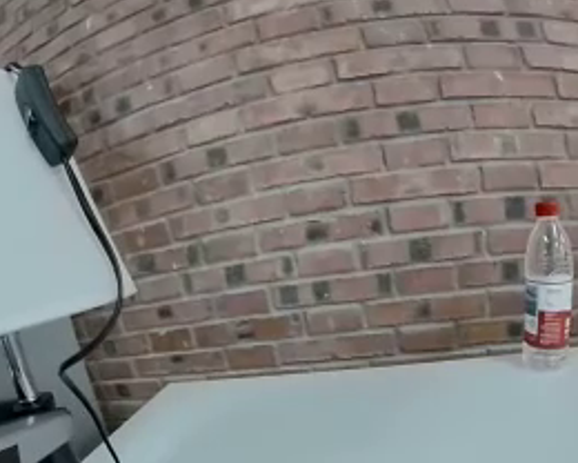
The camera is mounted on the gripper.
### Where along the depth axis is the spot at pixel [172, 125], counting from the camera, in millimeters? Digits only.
674

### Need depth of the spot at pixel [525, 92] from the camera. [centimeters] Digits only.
58.4

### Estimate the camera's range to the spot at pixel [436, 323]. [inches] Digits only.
23.7

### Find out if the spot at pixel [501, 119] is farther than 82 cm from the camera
nope

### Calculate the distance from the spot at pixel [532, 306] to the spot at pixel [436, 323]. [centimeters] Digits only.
23.0

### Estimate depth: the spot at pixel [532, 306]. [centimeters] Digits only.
39.2

